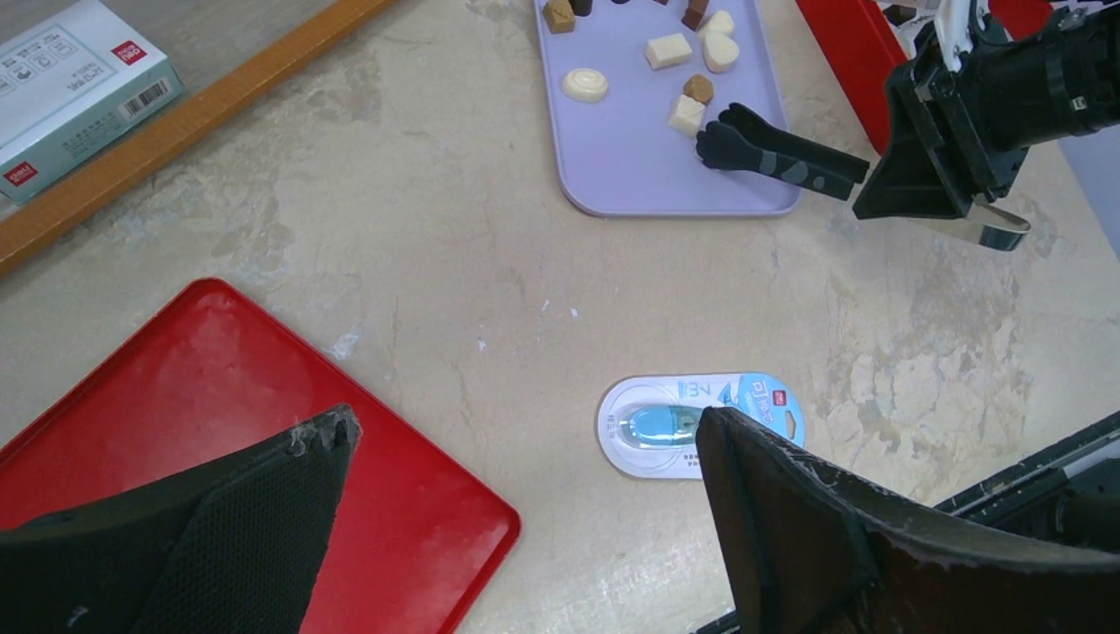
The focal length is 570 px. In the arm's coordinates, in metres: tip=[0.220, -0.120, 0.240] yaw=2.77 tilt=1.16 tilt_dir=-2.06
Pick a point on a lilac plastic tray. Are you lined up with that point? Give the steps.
Lilac plastic tray: at (631, 171)
Spot straight below the gripper: (457, 468)
Error right in the image ≈ 0.122 m
Error up in the image ≈ 0.232 m
Image right, in the arm's axes = (cos(yaw), sin(yaw)) = (cos(2.77), sin(2.77)) = (-0.932, 0.363)
Image up, in the arm's axes = (-sin(yaw), cos(yaw)) = (-0.363, -0.932)
Move = error right × image right + error up × image up = 0.122 × (-0.932, 0.363) + 0.232 × (-0.363, -0.932) = (-0.198, -0.172) m
Target = tip + move = (0.220, -0.120) + (-0.198, -0.172) = (0.022, -0.292) m
Distance to move = √((-0.198)² + (-0.172)²) = 0.262 m
Lined up (within 0.02 m)? 0.262 ≥ 0.02, so no
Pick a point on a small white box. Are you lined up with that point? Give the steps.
Small white box: at (87, 78)
Spot straight below the gripper: (457, 468)
Error right in the image ≈ -0.219 m
Error up in the image ≈ 0.199 m
Image right, in the arm's axes = (cos(yaw), sin(yaw)) = (cos(2.77), sin(2.77)) = (-0.932, 0.363)
Image up, in the arm's axes = (-sin(yaw), cos(yaw)) = (-0.363, -0.932)
Move = error right × image right + error up × image up = -0.219 × (-0.932, 0.363) + 0.199 × (-0.363, -0.932) = (0.132, -0.265) m
Target = tip + move = (0.220, -0.120) + (0.132, -0.265) = (0.352, -0.385) m
Distance to move = √(0.132² + (-0.265)²) = 0.296 m
Lined up (within 0.02 m)? 0.296 ≥ 0.02, so no
